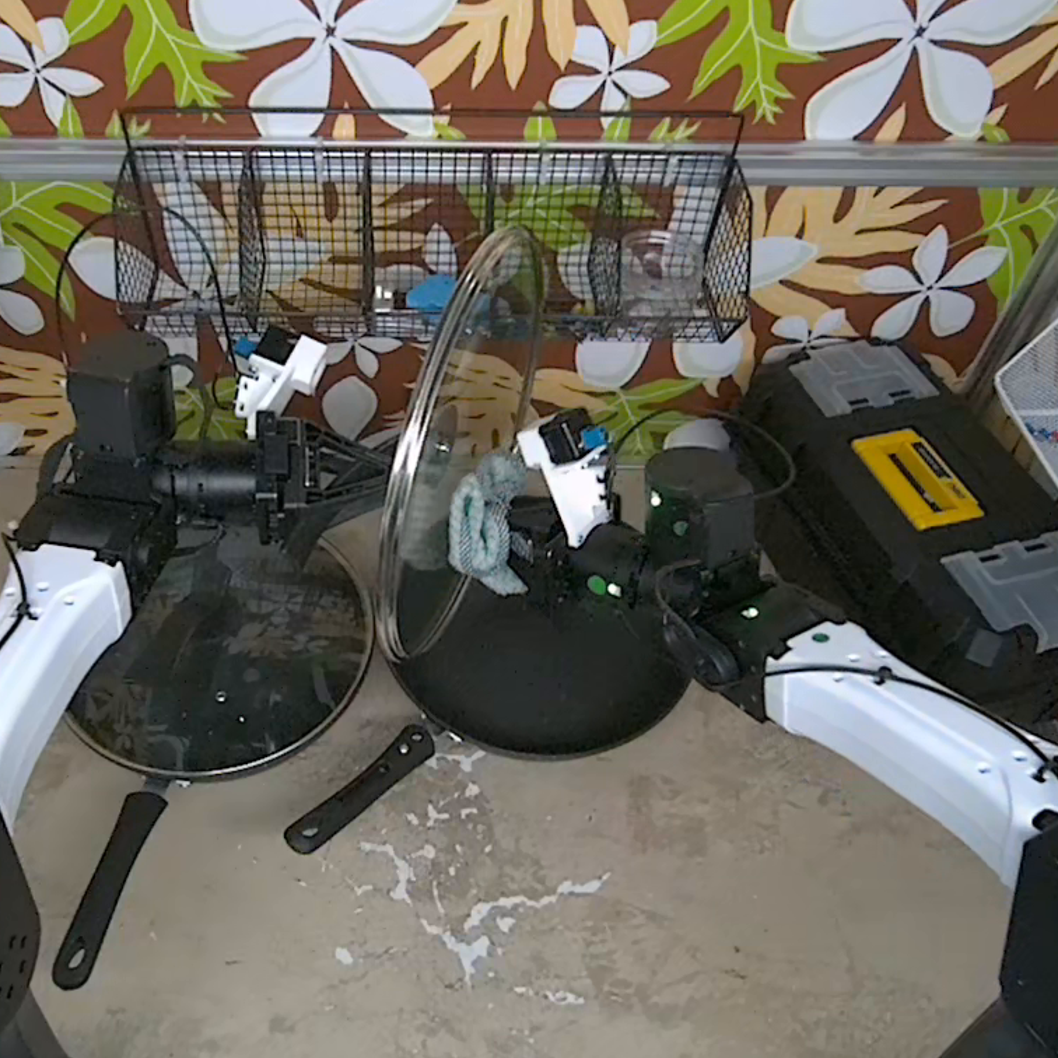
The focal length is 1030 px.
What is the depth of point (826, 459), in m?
1.019
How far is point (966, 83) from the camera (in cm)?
91.7
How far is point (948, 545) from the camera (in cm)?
94.0
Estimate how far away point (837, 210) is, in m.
1.016
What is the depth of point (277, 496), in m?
0.663
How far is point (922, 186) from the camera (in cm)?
99.9
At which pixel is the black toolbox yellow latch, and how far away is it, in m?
(967, 554), 0.904 m
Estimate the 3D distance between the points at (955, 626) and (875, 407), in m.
0.269
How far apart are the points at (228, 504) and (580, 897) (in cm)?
48.5
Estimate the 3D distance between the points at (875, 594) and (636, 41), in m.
0.541
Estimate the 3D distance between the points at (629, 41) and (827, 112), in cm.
20.3
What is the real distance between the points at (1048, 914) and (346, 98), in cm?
81.2
